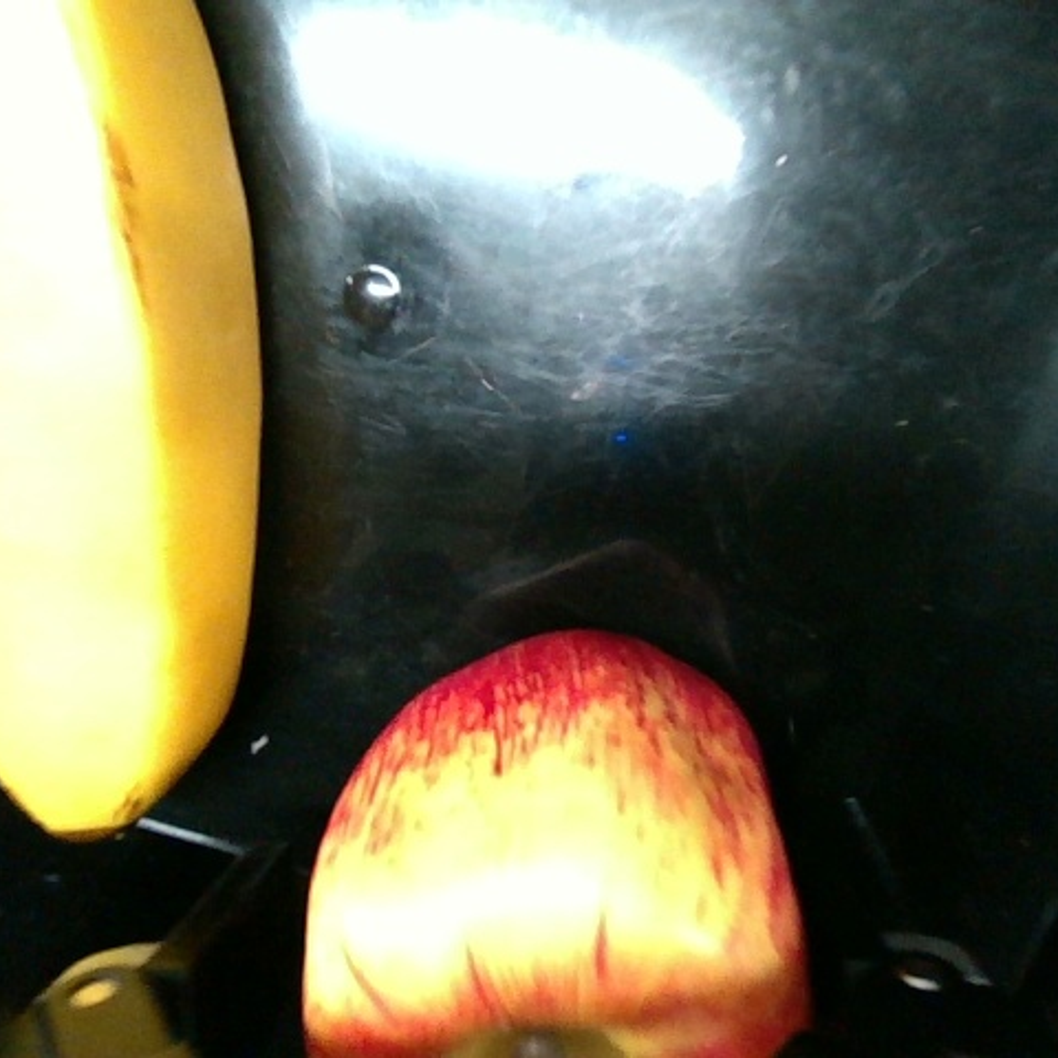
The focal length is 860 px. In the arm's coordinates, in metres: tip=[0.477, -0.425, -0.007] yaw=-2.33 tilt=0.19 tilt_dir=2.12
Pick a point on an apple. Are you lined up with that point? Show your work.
Apple: pixel (547, 884)
Where the gripper would land: (543, 861)
Gap right in the picture ≈ 0.009 m
Gap up in the picture ≈ 0.042 m, ignoring height (the point only appears below the landing spot because of the viewpoint)
Picture right, in the arm's axes = (cos(yaw), sin(yaw)) = (cos(-2.33), sin(-2.33)) = (-0.688, -0.725)
Picture up, in the arm's axes = (-sin(yaw), cos(yaw)) = (0.725, -0.688)
Move = gap right * picture right + gap up * picture up = 0.009 * (-0.688, -0.725) + 0.042 * (0.725, -0.688) = (0.024, -0.035) m
New position = tip + move = (0.477, -0.425) + (0.024, -0.035) = (0.501, -0.460) m
Length of the move = sqrt(0.024^2 + (-0.035)^2) = 0.042 m
Lined up (within 0.02 m)? 0.042 >= 0.02, so no
